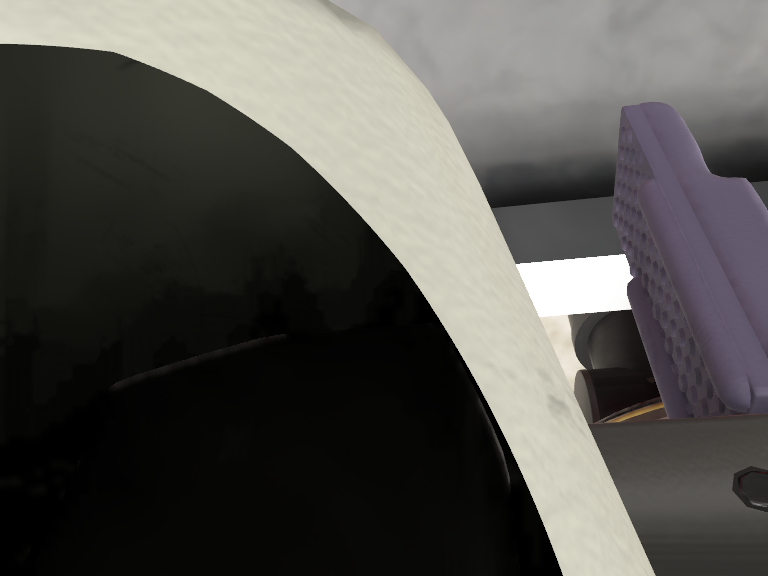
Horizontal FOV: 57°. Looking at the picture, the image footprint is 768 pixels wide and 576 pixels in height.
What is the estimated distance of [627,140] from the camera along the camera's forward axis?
0.446 ft

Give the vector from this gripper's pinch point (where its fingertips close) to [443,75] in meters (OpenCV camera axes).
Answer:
(0.022, -0.066, 0.137)

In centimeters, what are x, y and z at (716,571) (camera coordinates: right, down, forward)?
(2.8, 2.4, 6.0)

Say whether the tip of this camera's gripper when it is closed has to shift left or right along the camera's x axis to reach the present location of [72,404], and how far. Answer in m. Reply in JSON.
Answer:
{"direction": "left", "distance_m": 0.028}

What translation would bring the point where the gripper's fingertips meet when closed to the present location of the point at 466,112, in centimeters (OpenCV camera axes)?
(3.3, -5.3, 14.8)

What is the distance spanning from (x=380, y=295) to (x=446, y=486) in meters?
0.018

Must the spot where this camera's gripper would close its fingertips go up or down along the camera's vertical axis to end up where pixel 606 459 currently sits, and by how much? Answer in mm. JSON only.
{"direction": "down", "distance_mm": 39}

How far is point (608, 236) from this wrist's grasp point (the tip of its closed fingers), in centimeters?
15.8

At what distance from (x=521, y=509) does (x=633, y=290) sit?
9.6 cm

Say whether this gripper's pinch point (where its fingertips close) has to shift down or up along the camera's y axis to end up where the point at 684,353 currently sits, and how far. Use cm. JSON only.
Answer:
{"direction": "down", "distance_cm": 3.3}

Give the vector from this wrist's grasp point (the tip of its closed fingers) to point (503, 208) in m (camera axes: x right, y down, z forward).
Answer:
(0.050, -0.012, 0.155)

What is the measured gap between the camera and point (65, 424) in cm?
6.2

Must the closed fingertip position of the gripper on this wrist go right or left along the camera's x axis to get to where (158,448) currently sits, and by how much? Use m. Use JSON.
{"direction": "left", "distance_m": 0.019}

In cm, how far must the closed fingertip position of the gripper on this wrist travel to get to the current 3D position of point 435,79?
15.4

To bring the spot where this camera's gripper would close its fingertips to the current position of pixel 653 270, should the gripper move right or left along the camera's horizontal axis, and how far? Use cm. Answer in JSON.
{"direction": "right", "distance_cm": 4.5}

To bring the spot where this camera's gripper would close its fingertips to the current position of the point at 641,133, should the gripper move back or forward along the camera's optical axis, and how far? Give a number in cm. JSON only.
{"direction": "back", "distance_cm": 2.4}

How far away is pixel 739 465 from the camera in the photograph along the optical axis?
0.067 m

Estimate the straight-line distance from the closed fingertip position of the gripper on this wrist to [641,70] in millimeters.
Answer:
182

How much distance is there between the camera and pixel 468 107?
0.303 metres

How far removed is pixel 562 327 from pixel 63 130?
1688 millimetres
